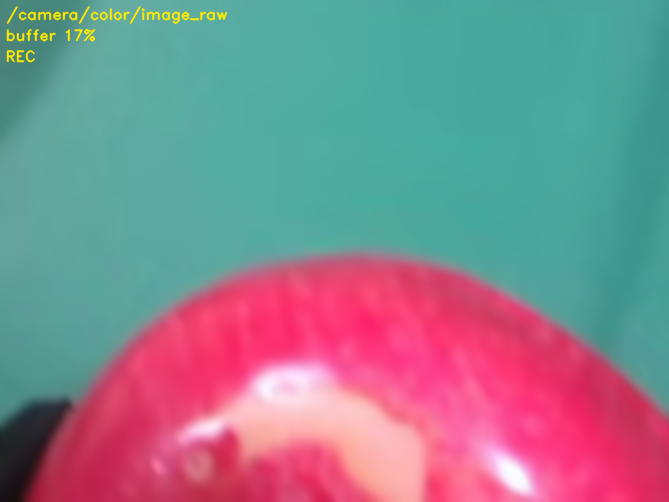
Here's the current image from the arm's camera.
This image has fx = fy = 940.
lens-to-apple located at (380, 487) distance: 8.0 cm
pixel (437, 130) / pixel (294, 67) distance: 2.7 cm
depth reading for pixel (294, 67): 16.4 cm
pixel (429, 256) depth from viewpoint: 15.9 cm
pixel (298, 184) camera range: 16.2 cm
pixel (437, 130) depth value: 16.1 cm
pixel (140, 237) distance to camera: 16.3 cm
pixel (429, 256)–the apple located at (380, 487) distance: 8.2 cm
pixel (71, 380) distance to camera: 16.1 cm
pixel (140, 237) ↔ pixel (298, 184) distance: 2.9 cm
